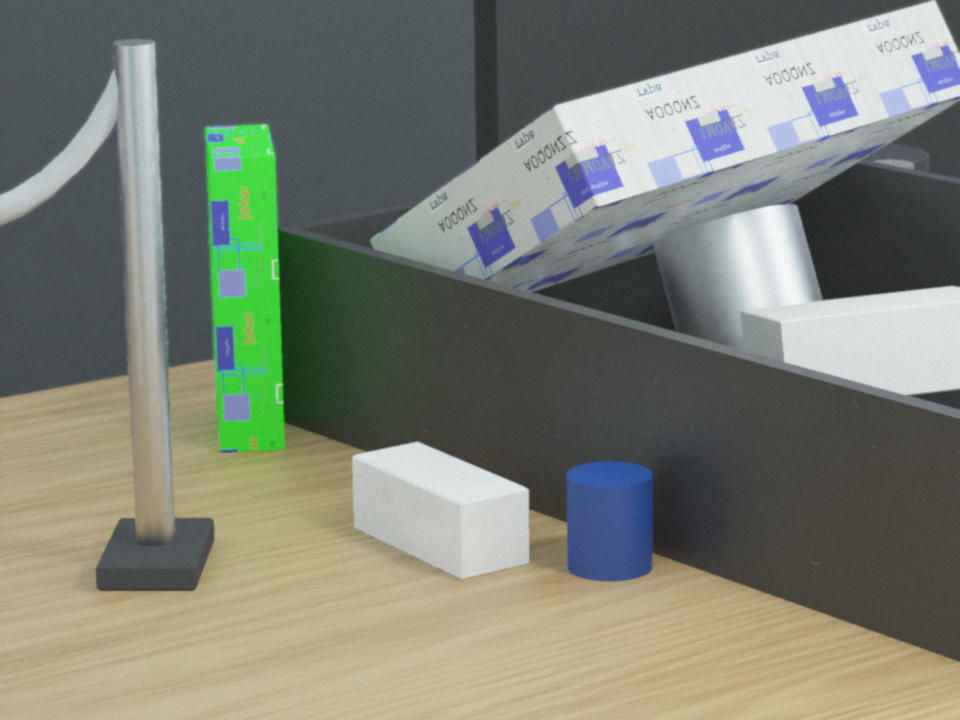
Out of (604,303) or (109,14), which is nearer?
(604,303)

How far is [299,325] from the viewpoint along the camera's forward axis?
185.9 cm

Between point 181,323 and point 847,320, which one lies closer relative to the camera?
point 847,320

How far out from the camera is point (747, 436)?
1571 mm

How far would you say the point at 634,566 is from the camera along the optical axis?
160.4cm

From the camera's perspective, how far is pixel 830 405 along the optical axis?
1.521m

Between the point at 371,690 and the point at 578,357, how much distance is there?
276mm

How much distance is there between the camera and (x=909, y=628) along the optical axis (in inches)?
59.31

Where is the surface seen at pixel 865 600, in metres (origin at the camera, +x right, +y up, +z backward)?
(0.189, -0.118, -1.527)

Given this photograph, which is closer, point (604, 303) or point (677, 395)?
point (677, 395)

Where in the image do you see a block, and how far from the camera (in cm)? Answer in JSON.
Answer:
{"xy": [441, 510], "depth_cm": 161.2}

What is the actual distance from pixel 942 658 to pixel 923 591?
3.3cm

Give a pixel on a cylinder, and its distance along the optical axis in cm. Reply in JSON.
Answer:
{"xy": [609, 521], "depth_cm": 159.4}

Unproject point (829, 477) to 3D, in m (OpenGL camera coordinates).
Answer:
(0.172, -0.058, -1.531)

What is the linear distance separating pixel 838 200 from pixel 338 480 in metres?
0.446

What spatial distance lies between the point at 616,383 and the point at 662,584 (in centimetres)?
11.4

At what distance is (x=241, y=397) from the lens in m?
1.822

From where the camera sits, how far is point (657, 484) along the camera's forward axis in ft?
5.353

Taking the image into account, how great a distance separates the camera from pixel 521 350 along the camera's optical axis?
5.576 feet
